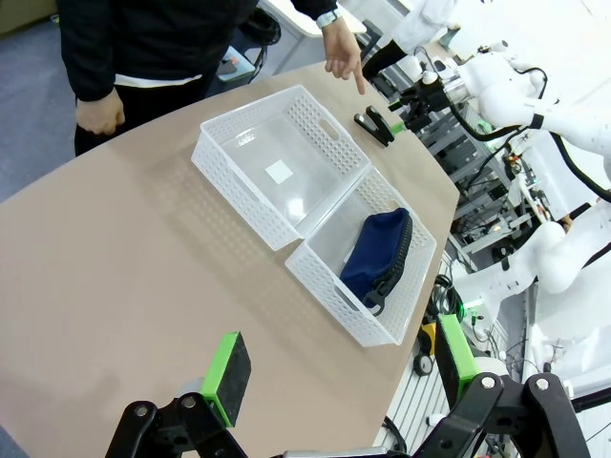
The range from the camera to the pouch at (380, 254) is 56 centimeters.
The small white label at (279, 173) appears at a camera distance of 60 centimeters.
Of the point at (269, 390) and the point at (573, 255), the lower depth value goes to the point at (269, 390).
Along the camera's viewing axis, the point at (239, 205) is 50 centimeters out.
The distance of the point at (473, 316) from the small white label at (279, 173) is about 75 centimeters.
In this image, the depth of the point at (36, 183) is roughly 34 centimeters.
As far as I can tell, the point at (283, 400) is 42 centimeters from the camera.
